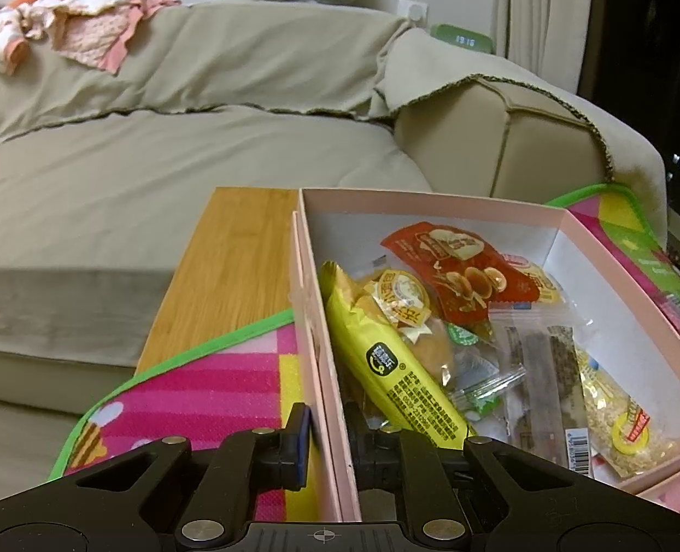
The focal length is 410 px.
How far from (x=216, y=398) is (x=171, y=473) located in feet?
0.370

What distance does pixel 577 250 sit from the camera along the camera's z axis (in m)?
0.258

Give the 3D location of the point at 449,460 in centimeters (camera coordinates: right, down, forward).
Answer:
(2.6, 4.2, 8.5)

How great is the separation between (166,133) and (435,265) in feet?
2.254

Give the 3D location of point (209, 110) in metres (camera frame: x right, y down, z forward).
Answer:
(-0.310, -0.406, 0.904)

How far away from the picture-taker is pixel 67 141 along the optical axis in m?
0.702

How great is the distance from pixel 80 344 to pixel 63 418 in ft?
0.894

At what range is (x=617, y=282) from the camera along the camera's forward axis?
223 mm

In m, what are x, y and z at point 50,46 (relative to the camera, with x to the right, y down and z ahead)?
(-0.753, -0.636, 0.760)

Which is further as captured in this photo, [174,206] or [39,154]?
[39,154]

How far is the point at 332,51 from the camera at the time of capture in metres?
0.882

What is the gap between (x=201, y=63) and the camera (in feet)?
2.834

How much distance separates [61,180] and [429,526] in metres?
0.729

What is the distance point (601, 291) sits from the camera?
0.237 meters

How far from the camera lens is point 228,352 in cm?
20.9

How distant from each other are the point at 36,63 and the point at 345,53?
835mm

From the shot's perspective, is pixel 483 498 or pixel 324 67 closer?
pixel 483 498

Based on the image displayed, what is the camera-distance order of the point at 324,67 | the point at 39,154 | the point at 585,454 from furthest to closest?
1. the point at 324,67
2. the point at 39,154
3. the point at 585,454

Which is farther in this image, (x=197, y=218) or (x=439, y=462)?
(x=197, y=218)

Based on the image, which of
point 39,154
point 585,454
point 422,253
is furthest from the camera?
point 39,154

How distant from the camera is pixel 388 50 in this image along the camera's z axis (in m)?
0.854

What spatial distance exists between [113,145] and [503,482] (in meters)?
0.816

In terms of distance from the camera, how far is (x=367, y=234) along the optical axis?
0.252 meters
